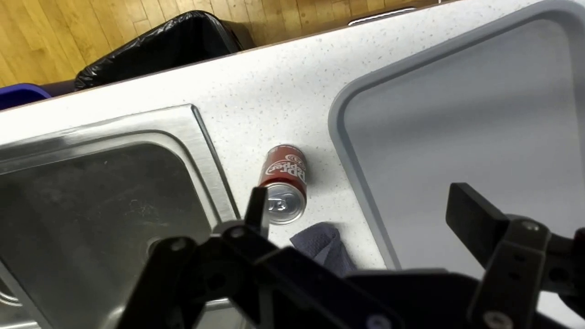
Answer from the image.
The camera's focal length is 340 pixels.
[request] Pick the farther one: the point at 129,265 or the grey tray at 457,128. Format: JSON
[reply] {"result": "point at 129,265"}
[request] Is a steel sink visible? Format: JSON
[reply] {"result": true}
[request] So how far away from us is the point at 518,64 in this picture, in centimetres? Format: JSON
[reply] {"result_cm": 38.3}
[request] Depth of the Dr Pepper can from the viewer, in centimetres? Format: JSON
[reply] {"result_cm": 35.8}
